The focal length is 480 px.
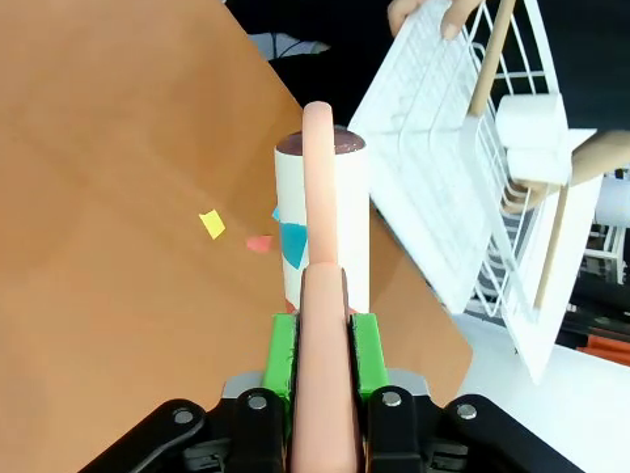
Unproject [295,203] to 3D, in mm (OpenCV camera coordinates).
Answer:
(-7, -12, 175)

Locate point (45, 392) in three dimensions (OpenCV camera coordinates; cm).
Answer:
(-25.5, 15.0, 38.4)

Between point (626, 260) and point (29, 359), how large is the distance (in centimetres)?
463.5

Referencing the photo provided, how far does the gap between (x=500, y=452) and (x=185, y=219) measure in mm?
430

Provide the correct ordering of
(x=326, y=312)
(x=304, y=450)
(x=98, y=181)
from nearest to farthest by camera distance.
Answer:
(x=304, y=450) < (x=326, y=312) < (x=98, y=181)

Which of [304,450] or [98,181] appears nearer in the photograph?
[304,450]

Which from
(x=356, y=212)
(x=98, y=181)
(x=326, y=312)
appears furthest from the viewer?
(x=98, y=181)

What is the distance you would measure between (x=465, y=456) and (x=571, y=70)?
1.908 feet

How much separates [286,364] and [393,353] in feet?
2.290

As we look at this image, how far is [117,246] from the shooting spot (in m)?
0.427

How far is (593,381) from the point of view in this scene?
149.9 cm

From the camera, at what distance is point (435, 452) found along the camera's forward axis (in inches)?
3.96

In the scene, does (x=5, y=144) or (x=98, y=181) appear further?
(x=98, y=181)

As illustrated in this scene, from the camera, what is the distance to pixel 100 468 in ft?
0.269

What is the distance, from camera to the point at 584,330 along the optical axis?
3.094 meters

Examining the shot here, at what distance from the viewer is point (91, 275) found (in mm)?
411

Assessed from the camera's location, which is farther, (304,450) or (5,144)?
(5,144)

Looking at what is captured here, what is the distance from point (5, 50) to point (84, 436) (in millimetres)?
374

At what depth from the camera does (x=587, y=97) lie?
0.544 m

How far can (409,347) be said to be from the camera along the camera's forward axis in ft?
2.696

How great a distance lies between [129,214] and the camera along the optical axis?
431mm

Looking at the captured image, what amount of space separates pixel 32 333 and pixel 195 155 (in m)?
0.241

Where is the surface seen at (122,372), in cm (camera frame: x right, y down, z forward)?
(-19.5, 14.0, 44.4)
